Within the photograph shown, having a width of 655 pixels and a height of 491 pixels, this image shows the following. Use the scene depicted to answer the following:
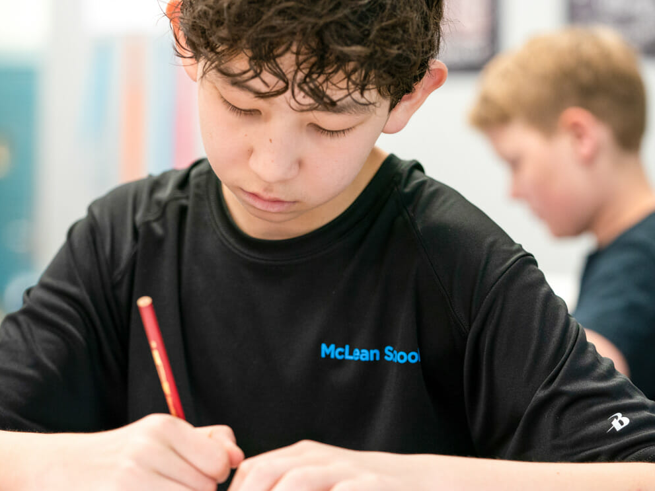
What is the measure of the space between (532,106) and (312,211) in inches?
26.1

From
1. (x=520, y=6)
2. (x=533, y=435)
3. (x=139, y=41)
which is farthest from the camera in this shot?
(x=139, y=41)

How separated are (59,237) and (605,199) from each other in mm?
2489

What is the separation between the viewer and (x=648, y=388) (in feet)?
3.41

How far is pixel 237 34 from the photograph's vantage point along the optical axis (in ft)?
1.83

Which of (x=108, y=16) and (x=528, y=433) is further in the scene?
(x=108, y=16)

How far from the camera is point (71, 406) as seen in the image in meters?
0.73

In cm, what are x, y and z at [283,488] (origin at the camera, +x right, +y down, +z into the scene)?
(-3, 15, 48)

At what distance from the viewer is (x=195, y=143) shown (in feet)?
9.52

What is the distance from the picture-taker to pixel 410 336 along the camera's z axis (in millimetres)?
700

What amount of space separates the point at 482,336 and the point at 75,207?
2.77m

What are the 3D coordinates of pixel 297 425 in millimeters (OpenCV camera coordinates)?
(-28, 167, 721)

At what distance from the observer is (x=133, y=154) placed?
3.00 meters

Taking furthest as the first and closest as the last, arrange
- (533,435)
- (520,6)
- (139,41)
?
1. (139,41)
2. (520,6)
3. (533,435)

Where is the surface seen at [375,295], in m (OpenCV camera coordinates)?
(0.04, 0.05, 0.72)

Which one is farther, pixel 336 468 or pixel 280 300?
pixel 280 300

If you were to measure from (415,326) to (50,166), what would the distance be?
2811mm

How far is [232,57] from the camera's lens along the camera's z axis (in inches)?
22.4

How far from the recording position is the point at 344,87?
57 centimetres

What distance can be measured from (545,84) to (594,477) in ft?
2.73

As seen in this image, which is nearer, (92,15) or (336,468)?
(336,468)

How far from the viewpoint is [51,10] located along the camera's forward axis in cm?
315

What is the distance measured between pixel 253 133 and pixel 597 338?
2.05ft
